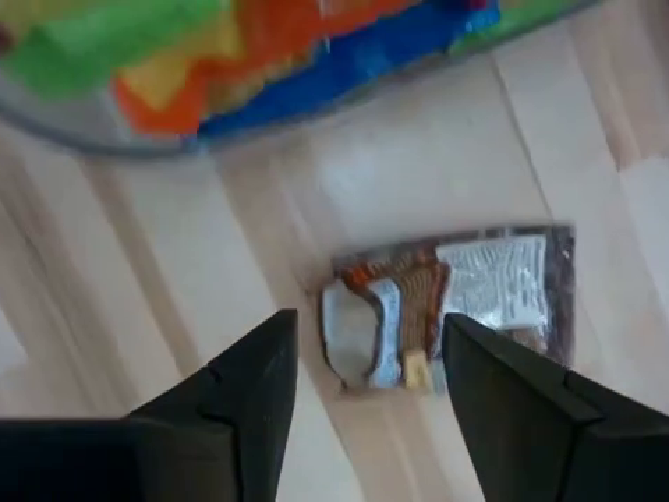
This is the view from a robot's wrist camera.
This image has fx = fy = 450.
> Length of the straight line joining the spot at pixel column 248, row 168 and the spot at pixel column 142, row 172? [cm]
About 3.9 cm.
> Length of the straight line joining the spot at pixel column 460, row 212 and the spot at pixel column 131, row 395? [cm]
About 15.2 cm.
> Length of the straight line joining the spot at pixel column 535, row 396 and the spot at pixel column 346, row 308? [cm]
About 10.0 cm.
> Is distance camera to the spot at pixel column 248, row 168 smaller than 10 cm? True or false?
False.
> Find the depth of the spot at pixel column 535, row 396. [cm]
About 6.6 cm.
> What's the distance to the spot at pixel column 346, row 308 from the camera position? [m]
About 0.163 m.
